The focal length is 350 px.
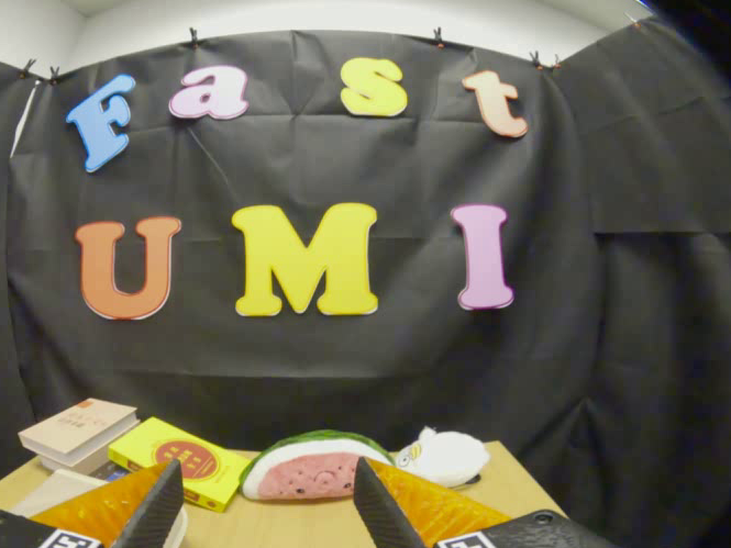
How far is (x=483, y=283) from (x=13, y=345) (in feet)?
4.503

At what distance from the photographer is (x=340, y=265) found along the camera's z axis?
835mm

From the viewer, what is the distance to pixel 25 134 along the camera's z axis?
0.703 m

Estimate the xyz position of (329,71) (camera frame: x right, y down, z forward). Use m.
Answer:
(-0.059, -0.668, 0.855)

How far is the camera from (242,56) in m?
0.835

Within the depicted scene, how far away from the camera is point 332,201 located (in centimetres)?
84.1

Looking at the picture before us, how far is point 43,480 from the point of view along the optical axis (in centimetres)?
36.7

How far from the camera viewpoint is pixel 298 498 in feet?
1.684

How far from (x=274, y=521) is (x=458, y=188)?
934 mm

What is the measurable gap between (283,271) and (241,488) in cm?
55.6

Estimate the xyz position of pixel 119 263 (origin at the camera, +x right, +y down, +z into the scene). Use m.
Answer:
(-0.637, -0.049, 0.769)

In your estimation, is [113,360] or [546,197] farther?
[546,197]

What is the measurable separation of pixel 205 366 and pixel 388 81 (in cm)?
101.6

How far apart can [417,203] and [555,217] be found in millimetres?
411

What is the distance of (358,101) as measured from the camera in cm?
85.9

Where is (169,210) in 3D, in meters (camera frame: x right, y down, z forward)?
(-0.490, -0.202, 0.800)

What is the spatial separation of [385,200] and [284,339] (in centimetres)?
45.8

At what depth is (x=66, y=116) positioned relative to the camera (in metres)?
0.760

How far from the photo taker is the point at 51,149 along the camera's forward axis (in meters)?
0.748
